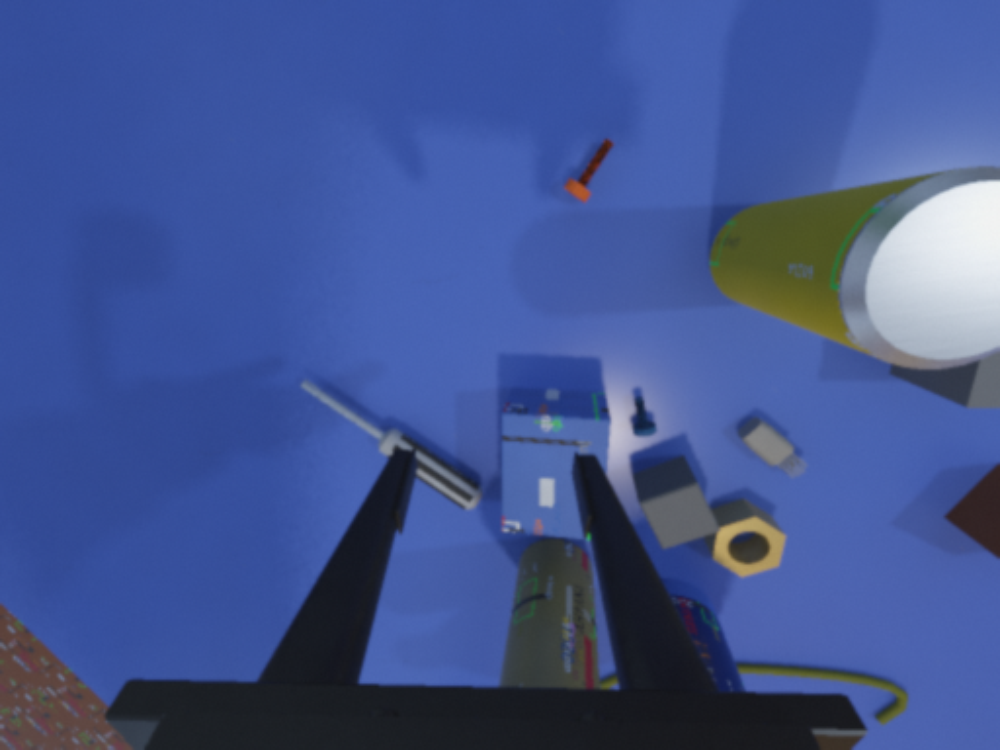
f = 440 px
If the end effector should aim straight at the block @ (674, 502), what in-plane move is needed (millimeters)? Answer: 102 mm to the right; 100 mm down
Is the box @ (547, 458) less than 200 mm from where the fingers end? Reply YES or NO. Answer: YES
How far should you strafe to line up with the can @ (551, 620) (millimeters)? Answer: 30 mm to the right
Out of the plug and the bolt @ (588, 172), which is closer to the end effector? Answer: The bolt
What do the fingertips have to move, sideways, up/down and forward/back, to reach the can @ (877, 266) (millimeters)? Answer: 102 mm to the right; 59 mm up; 11 mm forward
